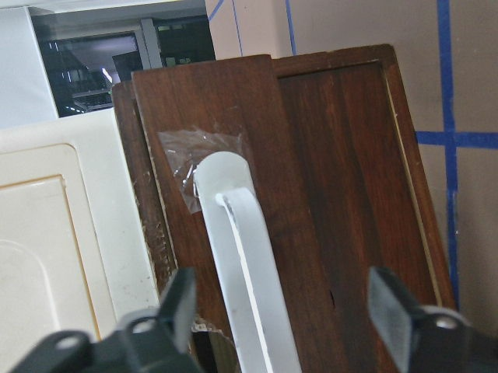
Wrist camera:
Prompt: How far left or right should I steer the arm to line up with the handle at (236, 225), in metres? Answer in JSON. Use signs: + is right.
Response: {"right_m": -0.020}

